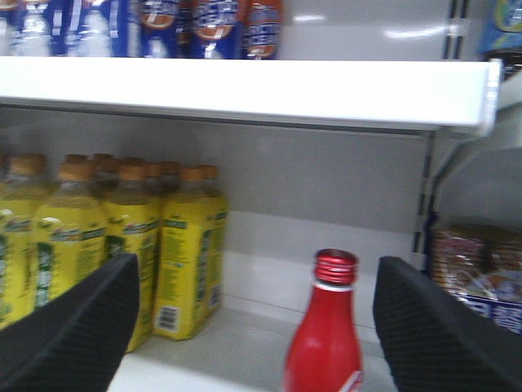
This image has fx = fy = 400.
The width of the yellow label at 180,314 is 5.9 centimeters.
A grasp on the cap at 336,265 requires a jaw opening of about 2.7 centimeters.
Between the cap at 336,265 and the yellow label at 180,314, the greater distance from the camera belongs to the yellow label.
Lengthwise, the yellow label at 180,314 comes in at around 17.0 centimeters.
